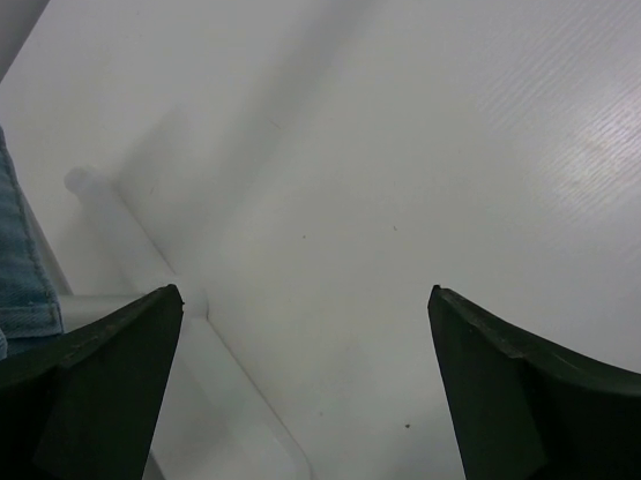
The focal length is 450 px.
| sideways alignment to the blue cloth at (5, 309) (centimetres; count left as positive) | +11.0 |
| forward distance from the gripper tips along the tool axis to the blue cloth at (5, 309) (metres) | 0.005 |
